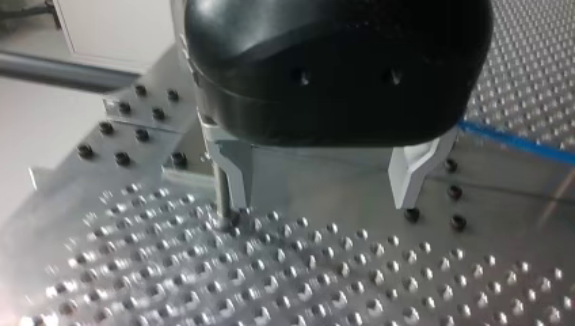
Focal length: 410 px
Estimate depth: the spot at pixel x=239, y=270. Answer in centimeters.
24.6
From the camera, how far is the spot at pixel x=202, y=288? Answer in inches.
9.3
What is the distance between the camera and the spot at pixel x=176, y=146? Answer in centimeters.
32.7
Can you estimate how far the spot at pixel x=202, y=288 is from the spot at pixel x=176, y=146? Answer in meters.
0.132
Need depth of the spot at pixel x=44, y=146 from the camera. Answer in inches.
52.4
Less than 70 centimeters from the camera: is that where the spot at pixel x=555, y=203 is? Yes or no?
Yes
